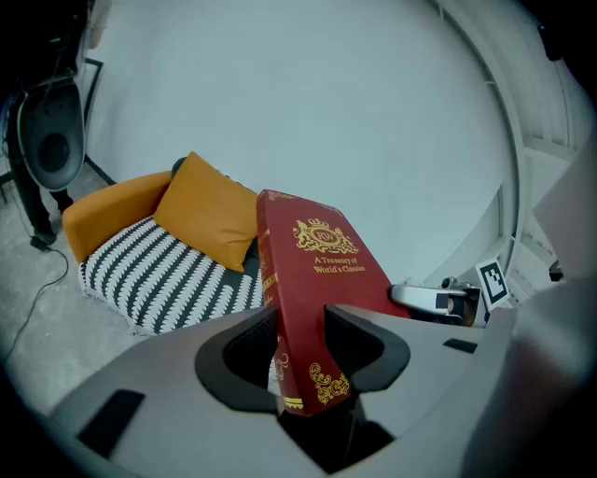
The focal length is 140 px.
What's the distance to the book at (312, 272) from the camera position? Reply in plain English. The camera is 144 mm from the book at (312, 272).
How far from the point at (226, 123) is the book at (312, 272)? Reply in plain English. 727 mm
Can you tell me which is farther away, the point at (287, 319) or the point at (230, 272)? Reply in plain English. The point at (230, 272), it's more distant.
